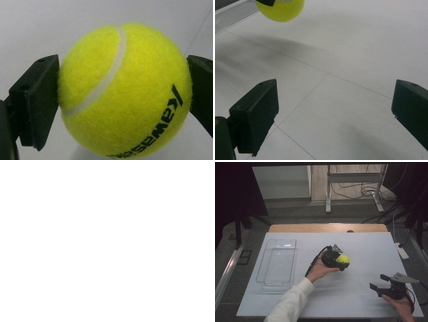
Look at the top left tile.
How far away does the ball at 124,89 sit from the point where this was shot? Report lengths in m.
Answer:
0.077 metres
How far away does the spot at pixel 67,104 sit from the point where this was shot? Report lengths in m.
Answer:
0.091 metres
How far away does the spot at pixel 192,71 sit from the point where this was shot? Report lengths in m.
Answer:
0.100 metres
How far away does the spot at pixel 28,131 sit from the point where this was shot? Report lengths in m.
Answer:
0.079 metres
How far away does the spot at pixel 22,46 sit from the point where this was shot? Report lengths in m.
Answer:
0.208 metres
